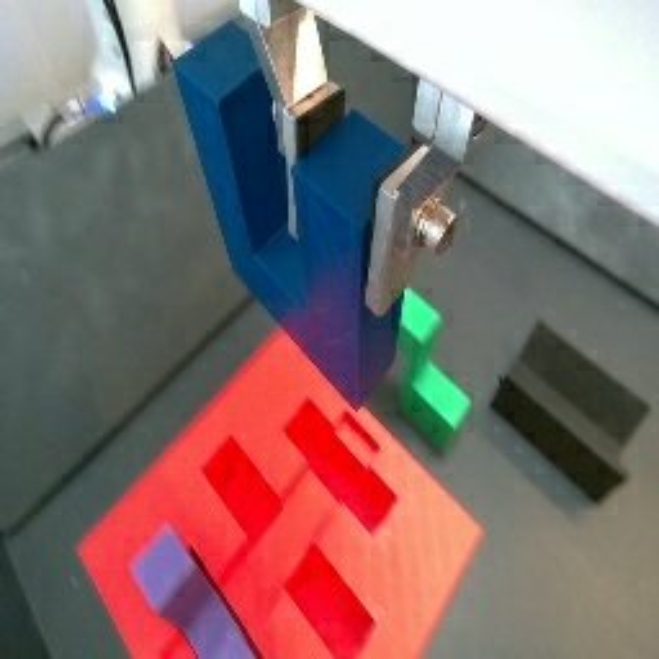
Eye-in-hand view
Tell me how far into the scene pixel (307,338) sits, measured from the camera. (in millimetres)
206 millimetres
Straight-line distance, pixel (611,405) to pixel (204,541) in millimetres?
406 millimetres
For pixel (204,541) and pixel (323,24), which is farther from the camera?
Pixel (323,24)
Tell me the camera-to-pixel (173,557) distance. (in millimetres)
262 millimetres
